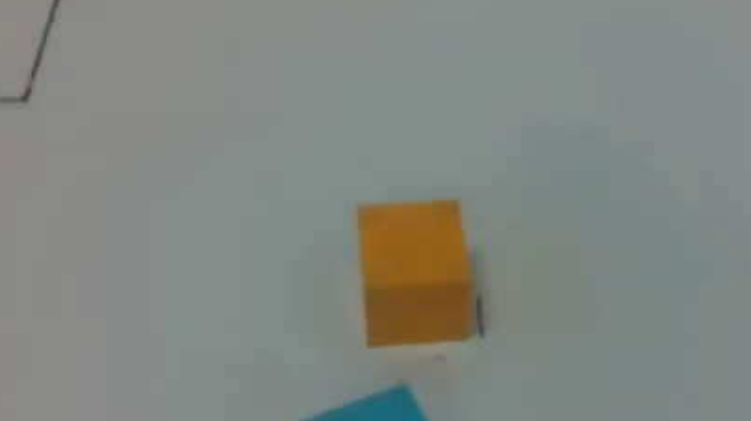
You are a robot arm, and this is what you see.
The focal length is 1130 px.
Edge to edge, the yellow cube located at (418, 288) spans 1.6 inches.
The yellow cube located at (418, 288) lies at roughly 16.5 inches from the camera.
